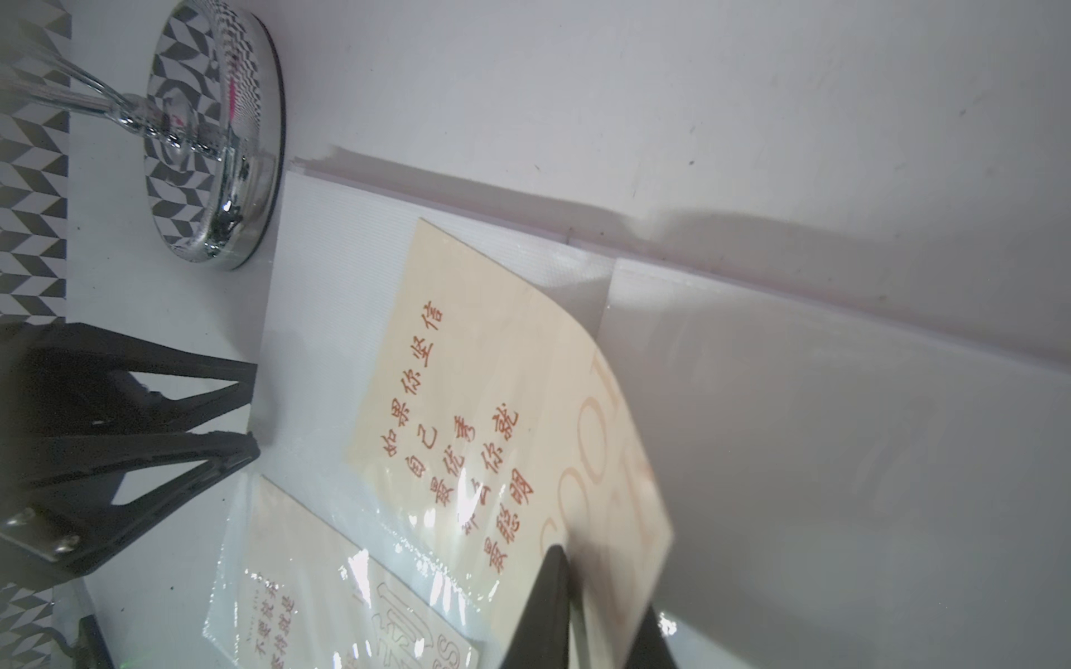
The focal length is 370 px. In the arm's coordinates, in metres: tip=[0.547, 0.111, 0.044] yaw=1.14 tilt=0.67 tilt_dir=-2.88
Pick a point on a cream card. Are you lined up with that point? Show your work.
Cream card: at (325, 611)
Where the gripper would land, going straight down: (600, 521)
Offset right in the image ≈ -0.133 m
Offset up in the image ≈ -0.062 m
Image right, in the arm's axes = (cos(yaw), sin(yaw)) = (cos(1.14), sin(1.14)) = (0.418, 0.909)
Image up, in the arm's axes = (-sin(yaw), cos(yaw)) = (-0.909, 0.418)
Move = offset right · image right + offset up · image up = -0.133 · (0.418, 0.909) + (-0.062) · (-0.909, 0.418) = (0.001, -0.147) m
Target = tip + move = (0.547, 0.111) + (0.001, -0.147) = (0.548, -0.036) m
Distance to move = √(0.001² + (-0.147)²) = 0.147 m
Lined up (within 0.02 m)? 0.147 ≥ 0.02, so no
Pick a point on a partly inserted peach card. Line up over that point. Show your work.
Partly inserted peach card: at (496, 444)
Where the gripper would land, going straight down: (600, 521)
Offset right in the image ≈ -0.033 m
Offset up in the image ≈ 0.020 m
Image right, in the arm's axes = (cos(yaw), sin(yaw)) = (cos(1.14), sin(1.14)) = (0.418, 0.909)
Image up, in the arm's axes = (-sin(yaw), cos(yaw)) = (-0.909, 0.418)
Move = offset right · image right + offset up · image up = -0.033 · (0.418, 0.909) + 0.020 · (-0.909, 0.418) = (-0.032, -0.022) m
Target = tip + move = (0.547, 0.111) + (-0.032, -0.022) = (0.515, 0.089) m
Distance to move = √((-0.032)² + (-0.022)²) = 0.039 m
Already lined up (within 0.02 m)? 0.039 ≥ 0.02, so no
